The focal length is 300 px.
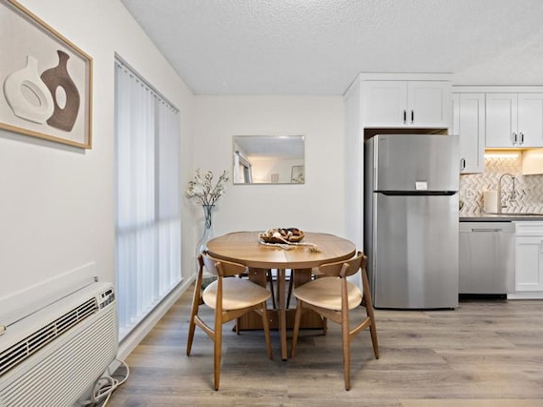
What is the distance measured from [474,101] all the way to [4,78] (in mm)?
4154

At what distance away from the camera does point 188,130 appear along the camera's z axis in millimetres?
3752

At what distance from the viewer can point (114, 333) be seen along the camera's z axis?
66.2 inches

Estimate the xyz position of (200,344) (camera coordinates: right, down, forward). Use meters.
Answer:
(-0.54, 1.08, 2.30)

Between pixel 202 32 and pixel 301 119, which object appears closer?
pixel 202 32

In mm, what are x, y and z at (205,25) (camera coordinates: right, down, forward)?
(-503, -1365, 2288)

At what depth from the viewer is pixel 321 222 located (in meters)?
3.98

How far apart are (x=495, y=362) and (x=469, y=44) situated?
252 centimetres

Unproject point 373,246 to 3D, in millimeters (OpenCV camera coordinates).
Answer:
(1045, 439, 3059)

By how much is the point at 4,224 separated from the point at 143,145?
1.41m

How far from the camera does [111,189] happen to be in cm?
192

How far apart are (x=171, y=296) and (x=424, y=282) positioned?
2560 millimetres

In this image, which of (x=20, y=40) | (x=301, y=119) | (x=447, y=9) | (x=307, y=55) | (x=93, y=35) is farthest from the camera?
(x=301, y=119)

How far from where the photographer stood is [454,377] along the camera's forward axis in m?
1.89

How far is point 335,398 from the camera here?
5.56ft

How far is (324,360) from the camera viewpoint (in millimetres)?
2072

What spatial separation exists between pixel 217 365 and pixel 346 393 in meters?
0.77

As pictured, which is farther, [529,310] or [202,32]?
[529,310]

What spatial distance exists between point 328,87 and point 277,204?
1.59 metres

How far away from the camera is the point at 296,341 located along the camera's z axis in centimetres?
211

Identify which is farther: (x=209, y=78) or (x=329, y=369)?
(x=209, y=78)

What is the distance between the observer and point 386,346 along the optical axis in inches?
89.4

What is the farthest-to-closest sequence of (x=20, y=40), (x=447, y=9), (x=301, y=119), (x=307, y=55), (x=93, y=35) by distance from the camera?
(x=301, y=119) → (x=307, y=55) → (x=447, y=9) → (x=93, y=35) → (x=20, y=40)
